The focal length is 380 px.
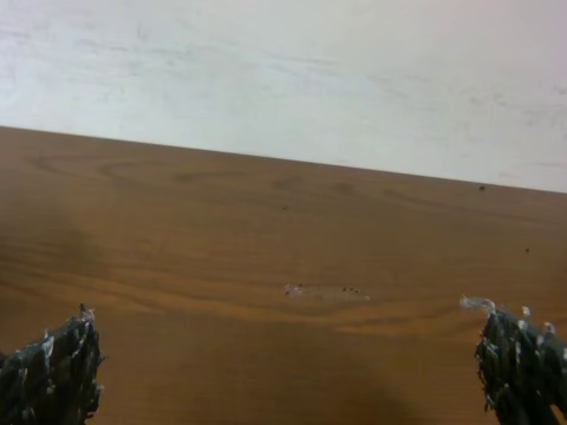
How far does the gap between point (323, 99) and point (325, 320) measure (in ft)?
1.140

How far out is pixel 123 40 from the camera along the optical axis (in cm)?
51.9

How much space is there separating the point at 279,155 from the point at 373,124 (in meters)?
0.151

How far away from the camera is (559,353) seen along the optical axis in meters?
0.068

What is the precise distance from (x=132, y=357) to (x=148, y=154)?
359 millimetres

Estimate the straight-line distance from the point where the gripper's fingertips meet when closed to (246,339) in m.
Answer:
0.217

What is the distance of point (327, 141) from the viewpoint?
0.592 m

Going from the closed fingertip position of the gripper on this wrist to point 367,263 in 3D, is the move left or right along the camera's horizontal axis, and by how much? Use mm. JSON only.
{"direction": "right", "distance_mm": 90}

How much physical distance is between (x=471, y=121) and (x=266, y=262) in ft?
1.328

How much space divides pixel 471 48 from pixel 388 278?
1.178ft

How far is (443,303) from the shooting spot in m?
0.366

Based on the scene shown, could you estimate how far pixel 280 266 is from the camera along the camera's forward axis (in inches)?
15.07

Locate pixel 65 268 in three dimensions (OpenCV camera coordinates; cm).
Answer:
(-19.6, 5.0, 34.1)

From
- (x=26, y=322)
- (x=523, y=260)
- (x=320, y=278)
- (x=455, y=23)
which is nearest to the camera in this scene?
(x=26, y=322)

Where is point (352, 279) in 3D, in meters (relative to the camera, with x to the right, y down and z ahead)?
(0.068, 0.066, 0.381)

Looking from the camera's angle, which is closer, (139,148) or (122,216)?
(122,216)

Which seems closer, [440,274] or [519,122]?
[440,274]

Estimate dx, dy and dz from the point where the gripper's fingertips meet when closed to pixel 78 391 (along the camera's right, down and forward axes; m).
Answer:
(-0.047, 0.007, -0.007)

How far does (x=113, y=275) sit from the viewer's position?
34.2 cm

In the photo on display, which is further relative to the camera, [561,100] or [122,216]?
[561,100]

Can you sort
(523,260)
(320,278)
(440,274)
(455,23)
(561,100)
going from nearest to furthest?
(320,278) < (440,274) < (523,260) < (455,23) < (561,100)

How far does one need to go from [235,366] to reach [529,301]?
306 millimetres

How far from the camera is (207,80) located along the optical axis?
545 millimetres

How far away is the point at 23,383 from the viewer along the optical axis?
0.235ft

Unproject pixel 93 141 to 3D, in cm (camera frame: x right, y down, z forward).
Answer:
(-28.9, -10.9, 57.9)

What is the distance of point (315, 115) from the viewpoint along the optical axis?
57.2cm

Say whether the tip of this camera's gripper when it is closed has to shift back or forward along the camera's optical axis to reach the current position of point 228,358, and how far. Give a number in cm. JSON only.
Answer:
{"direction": "forward", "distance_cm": 18.8}
